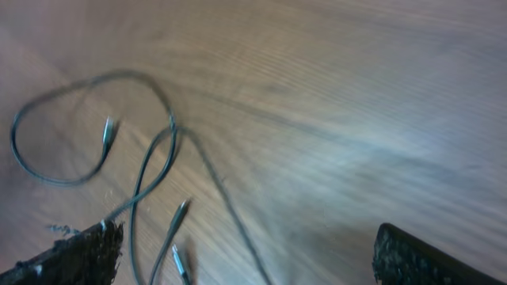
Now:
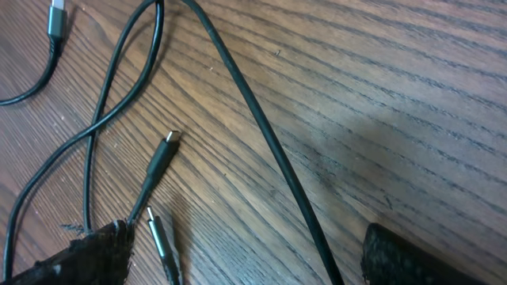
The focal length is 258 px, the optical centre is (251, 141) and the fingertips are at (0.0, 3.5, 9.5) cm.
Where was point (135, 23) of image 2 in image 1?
[159, 138]
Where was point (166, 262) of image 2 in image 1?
[182, 276]
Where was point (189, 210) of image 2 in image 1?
[195, 246]
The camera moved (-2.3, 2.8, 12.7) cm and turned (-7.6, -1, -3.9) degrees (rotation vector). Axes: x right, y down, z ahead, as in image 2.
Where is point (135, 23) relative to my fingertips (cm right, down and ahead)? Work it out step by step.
In image 1: (159, 138)
Lens distortion: small
With the camera's turn undone = (159, 138) rotated by (7.6, 1, 3.9) degrees = (165, 97)
Disparity in y = 97 − 23 = 74 px
Pixels from centre = 97 − 141 = -44 px
Depth = (focal length × move down − pixels from centre × move ahead) / disparity = (258 × 2.8 − (-44) × 12.7) / 74 = (722.4 − (-558.8)) / 74 = 1281.2 / 74 = 17.3 cm
Right of the camera = (x − centre x) × depth / focal length = (135 − 251) × 17.3 / 258 = -7.8 cm
Down from the camera = (y − centre y) × depth / focal length = (23 − 141) × 17.3 / 258 = -7.9 cm
Offset = (right, down, depth) − fingertips = (-7.8, -7.9, 17.3) − (0.0, 3.5, 9.5) = (-7.8, -11.4, 7.8) cm
Between the fingers? no
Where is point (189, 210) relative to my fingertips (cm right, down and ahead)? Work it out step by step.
In image 1: (195, 246)
Lens distortion: small
With the camera's turn undone = (195, 246) rotated by (7.6, 1, 3.9) degrees = (196, 204)
Disparity in x = 196 − 189 = 7 px, too small to triangulate
Depth ≈ 15.0 cm
Right of the camera = (x − centre x) × depth / focal length = (189 − 251) × 15.0 / 258 = -3.6 cm
Down from the camera = (y − centre y) × depth / focal length = (210 − 141) × 15.0 / 258 = 4.0 cm
Offset = (right, down, depth) − fingertips = (-3.6, 4.0, 15.0) − (0.0, 3.5, 9.5) = (-3.6, 0.5, 5.5) cm
Between the fingers? no
